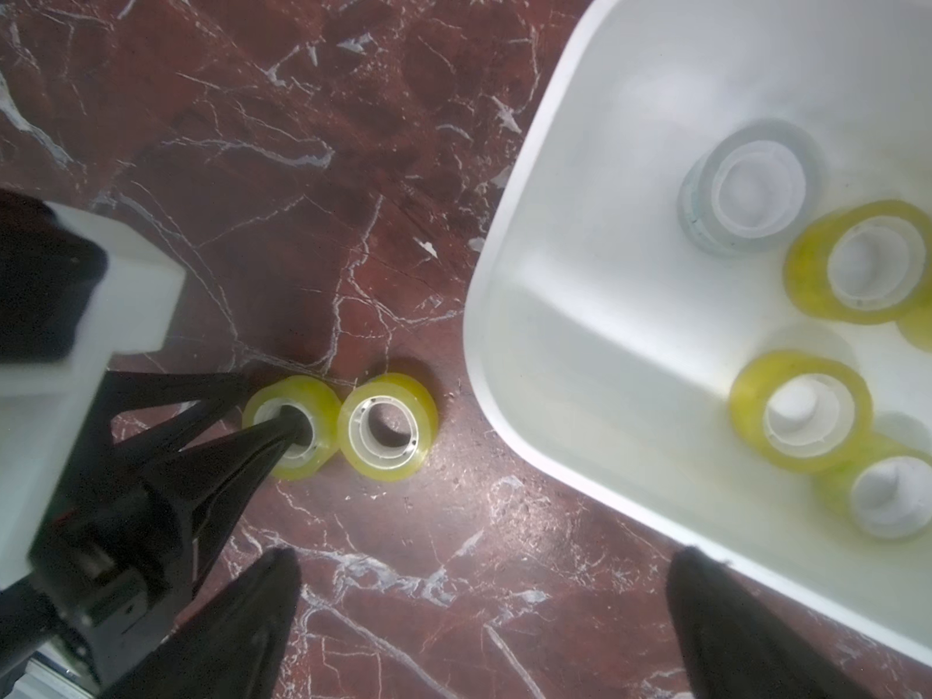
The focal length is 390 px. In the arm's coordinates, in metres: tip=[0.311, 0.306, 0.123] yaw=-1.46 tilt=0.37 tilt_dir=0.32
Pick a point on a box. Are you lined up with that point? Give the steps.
Box: at (596, 374)
Where the gripper would land: (500, 424)
Error right in the picture: about 0.046 m
Error up in the picture: about 0.028 m
Picture right, in the arm's axes = (cos(yaw), sin(yaw)) = (cos(-1.46), sin(-1.46)) = (0.111, -0.994)
Picture up, in the arm's axes = (-sin(yaw), cos(yaw)) = (0.994, 0.111)
Move = error right * picture right + error up * picture up = 0.046 * (0.111, -0.994) + 0.028 * (0.994, 0.111) = (0.033, -0.043) m
Target = tip + move = (0.311, 0.306) + (0.033, -0.043) = (0.344, 0.263) m
Length of the move = sqrt(0.033^2 + (-0.043)^2) = 0.054 m
Lined up (within 0.02 m)? 0.054 >= 0.02, so no
